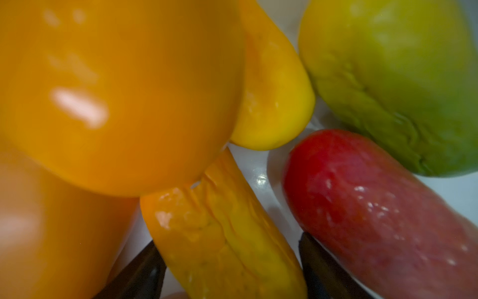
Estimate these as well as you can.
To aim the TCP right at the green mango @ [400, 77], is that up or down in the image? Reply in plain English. Up, toward the green mango @ [400, 77].
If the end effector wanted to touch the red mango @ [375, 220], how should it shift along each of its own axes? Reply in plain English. Travel 2 inches right, 1 inch up and 0 inches back.
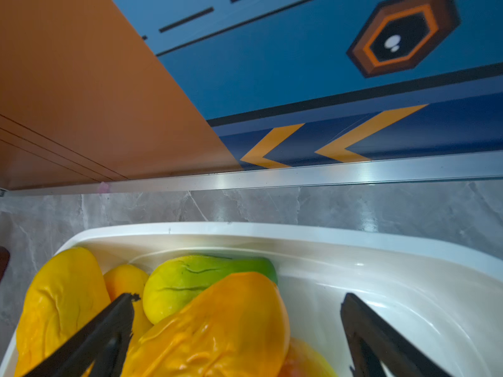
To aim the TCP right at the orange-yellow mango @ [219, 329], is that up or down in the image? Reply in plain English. Down, toward the orange-yellow mango @ [219, 329].
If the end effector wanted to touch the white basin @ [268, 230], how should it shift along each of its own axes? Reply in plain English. Travel 1 inch right, 0 inches up and 2 inches forward.
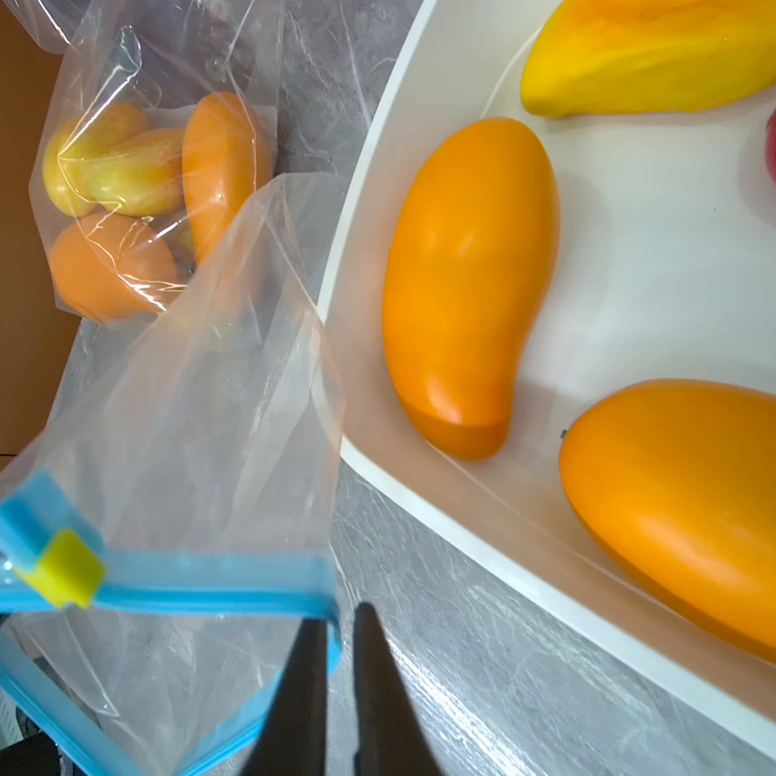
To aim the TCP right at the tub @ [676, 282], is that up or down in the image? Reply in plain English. Up, toward the tub @ [676, 282].
